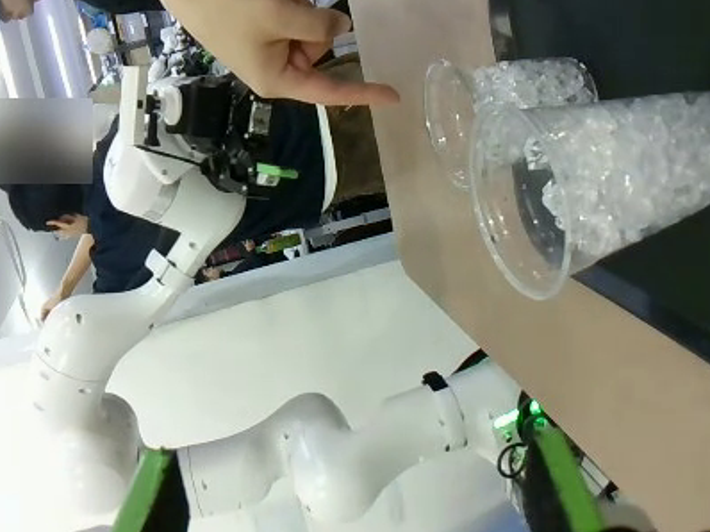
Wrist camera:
Query: Compute the norm of the vector from point (630, 334) to point (653, 13). In inches, please.
Result: 9.8 in.
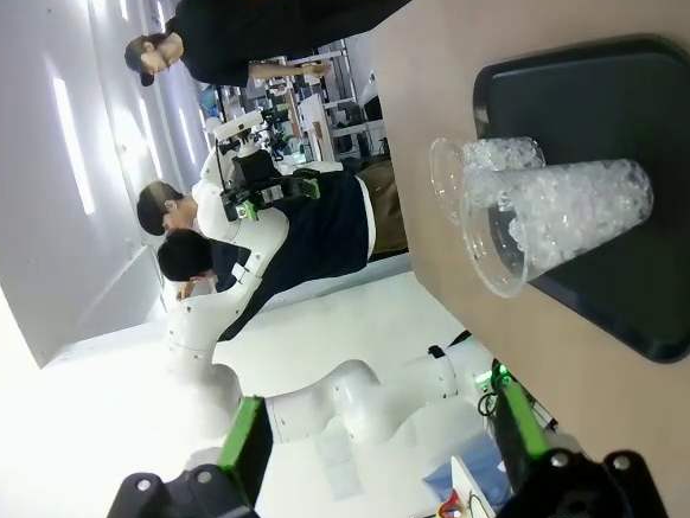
Query: Compute the norm of the vector from point (259, 372) to point (657, 378). In inches, please.
Result: 70.3 in.
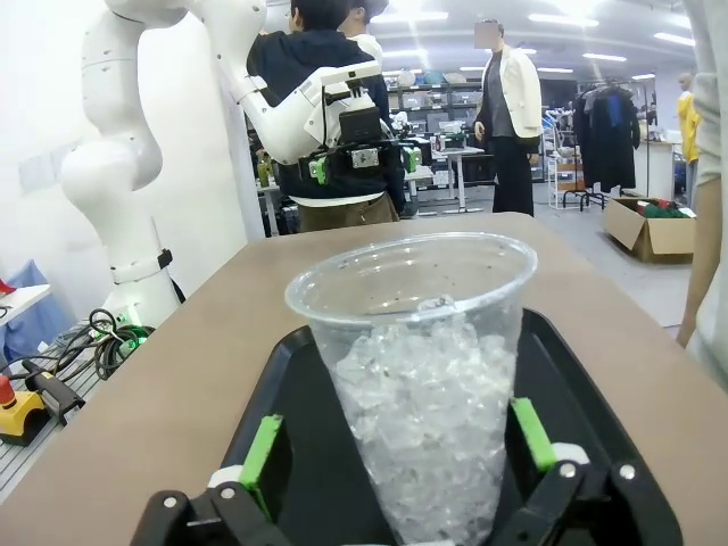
Query: Compute the norm of the vector from point (555, 176) to point (673, 369). In inches, please.
Result: 187.0 in.
